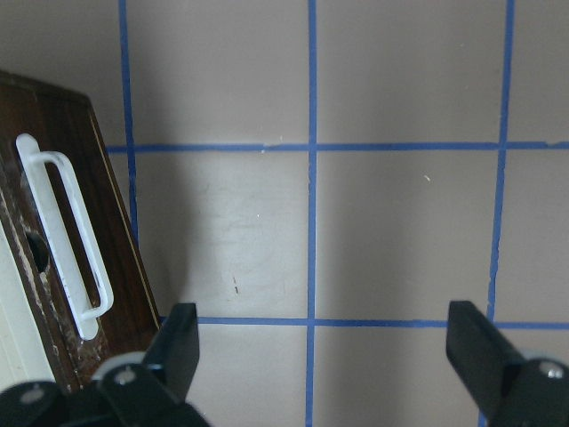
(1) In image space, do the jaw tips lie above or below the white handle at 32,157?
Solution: Below
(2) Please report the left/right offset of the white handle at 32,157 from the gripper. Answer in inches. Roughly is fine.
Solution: 10 in to the left
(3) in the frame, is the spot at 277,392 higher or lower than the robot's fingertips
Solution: Lower
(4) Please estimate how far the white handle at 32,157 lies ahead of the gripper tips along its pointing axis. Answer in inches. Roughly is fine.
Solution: About 9 in
